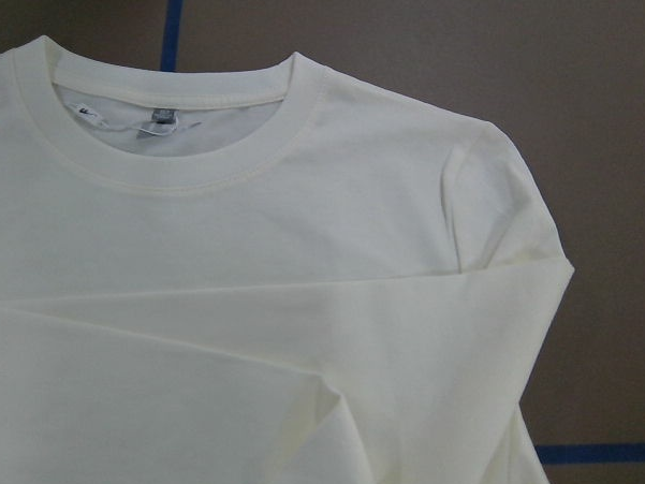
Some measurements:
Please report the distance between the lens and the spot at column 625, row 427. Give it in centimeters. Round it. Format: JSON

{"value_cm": 28}

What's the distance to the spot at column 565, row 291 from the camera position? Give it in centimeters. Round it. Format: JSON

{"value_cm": 31}

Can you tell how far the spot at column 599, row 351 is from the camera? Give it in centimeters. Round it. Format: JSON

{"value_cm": 30}

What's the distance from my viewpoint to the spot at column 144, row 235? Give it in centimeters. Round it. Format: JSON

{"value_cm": 29}

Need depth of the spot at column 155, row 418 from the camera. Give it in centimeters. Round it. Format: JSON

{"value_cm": 26}

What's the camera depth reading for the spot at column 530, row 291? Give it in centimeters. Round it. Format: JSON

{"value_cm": 30}

